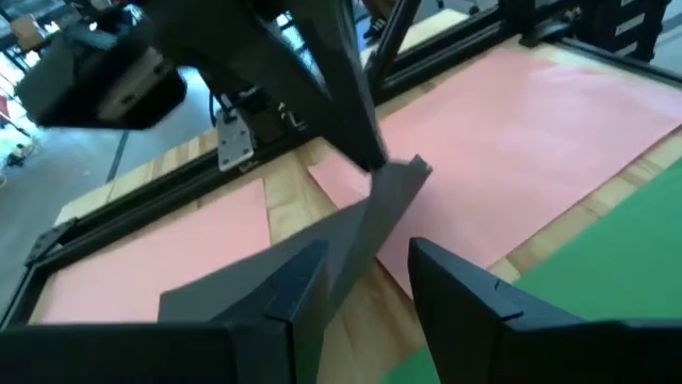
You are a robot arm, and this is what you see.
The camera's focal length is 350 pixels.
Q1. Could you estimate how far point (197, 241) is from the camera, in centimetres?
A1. 38.9 cm

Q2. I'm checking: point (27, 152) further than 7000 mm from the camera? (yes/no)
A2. No

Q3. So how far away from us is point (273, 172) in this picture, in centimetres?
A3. 43.0 cm

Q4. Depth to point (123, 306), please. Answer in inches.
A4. 14.1 in

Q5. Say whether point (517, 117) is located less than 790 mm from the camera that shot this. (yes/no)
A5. Yes

